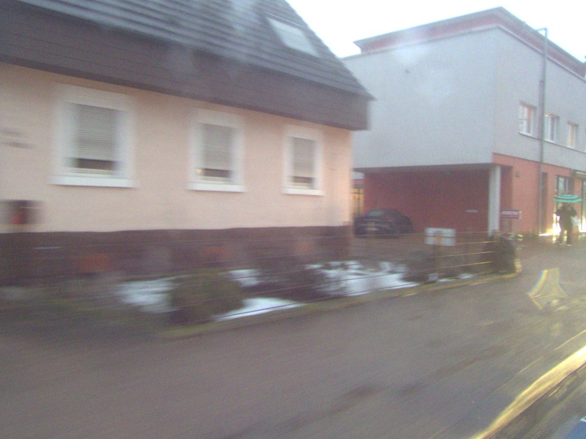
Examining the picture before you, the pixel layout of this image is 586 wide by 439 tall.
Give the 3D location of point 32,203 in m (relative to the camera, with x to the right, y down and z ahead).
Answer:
(-4.10, -0.24, 6.39)

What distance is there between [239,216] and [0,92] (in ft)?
16.2

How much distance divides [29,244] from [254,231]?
4.55 meters

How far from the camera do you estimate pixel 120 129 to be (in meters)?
7.42

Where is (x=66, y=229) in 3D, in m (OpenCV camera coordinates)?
(-3.79, 0.16, 6.83)

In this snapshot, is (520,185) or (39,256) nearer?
(39,256)

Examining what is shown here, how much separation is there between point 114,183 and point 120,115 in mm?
1188

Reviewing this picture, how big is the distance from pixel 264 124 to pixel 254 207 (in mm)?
1824

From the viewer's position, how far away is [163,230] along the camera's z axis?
8.00m

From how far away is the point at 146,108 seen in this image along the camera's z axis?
25.4 ft

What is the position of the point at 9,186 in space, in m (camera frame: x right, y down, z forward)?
(-4.40, -0.49, 6.23)

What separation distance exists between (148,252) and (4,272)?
7.71 feet

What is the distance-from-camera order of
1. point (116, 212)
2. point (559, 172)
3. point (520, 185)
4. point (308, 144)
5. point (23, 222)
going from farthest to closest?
point (559, 172), point (520, 185), point (308, 144), point (116, 212), point (23, 222)

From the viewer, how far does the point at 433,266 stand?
837 centimetres

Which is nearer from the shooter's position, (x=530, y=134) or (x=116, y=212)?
(x=116, y=212)

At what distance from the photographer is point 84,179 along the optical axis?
698 cm

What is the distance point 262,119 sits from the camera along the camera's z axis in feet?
31.7

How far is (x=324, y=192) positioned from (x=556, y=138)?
1653cm

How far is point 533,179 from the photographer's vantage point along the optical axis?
20.1 meters

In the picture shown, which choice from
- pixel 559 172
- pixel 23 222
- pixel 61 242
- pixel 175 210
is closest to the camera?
pixel 61 242

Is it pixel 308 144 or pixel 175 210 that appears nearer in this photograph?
pixel 175 210

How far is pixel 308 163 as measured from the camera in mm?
10751

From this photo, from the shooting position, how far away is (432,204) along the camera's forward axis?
21961 millimetres
